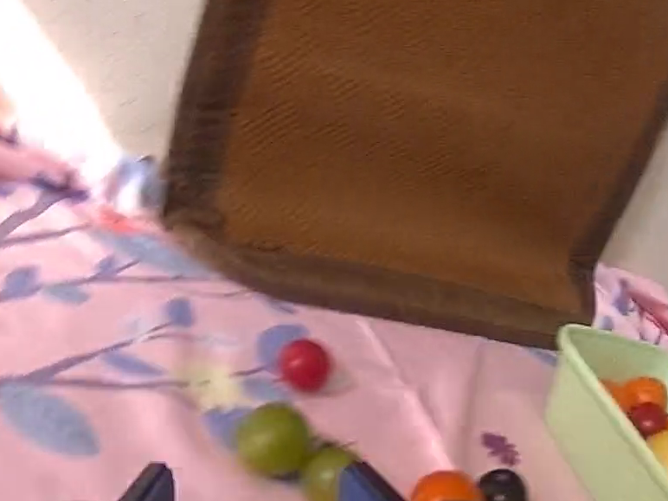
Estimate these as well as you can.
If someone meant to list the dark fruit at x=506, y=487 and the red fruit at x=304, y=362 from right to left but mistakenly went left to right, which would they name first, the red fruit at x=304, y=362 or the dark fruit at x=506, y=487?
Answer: the red fruit
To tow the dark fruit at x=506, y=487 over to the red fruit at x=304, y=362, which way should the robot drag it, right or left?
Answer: left
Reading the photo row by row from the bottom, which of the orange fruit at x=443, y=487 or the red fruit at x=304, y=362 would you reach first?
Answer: the orange fruit
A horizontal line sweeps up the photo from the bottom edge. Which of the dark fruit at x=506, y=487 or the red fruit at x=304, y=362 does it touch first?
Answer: the dark fruit
